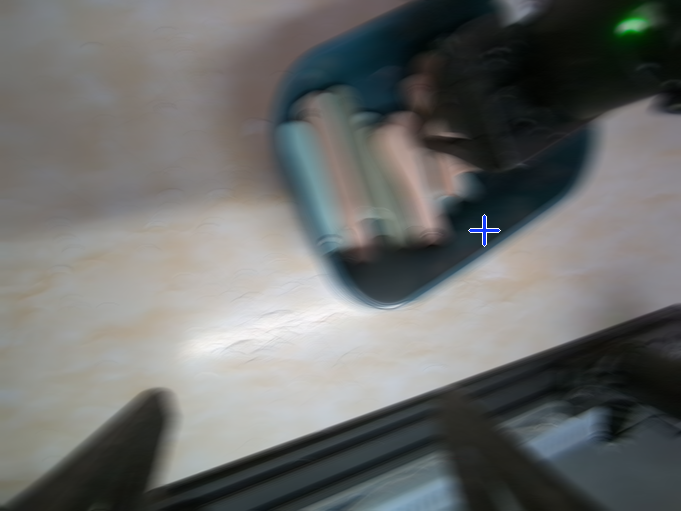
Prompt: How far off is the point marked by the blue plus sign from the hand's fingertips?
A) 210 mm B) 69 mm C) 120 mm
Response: A)

